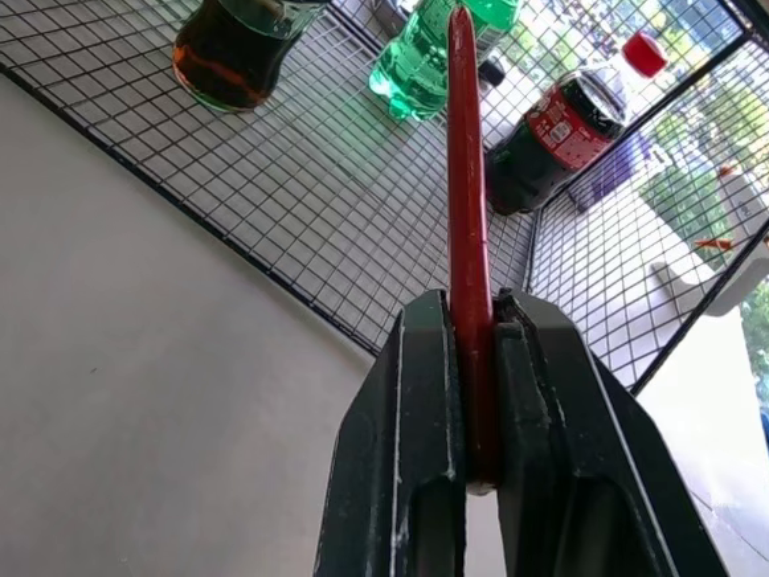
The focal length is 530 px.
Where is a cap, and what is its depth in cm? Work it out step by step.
Position in the image: (642, 53)
Edge pixels: (630, 39), (661, 70)
Span in pixels = √((661 − 630)² + (70 − 39)²) = 44 px
True span ≈ 2.8 cm
Distance = focal length × true span / span in pixels = 530 × 2.8 / 44 = 33.7 cm
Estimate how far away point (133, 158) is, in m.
0.230
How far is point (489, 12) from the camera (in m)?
0.327
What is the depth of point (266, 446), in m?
0.197
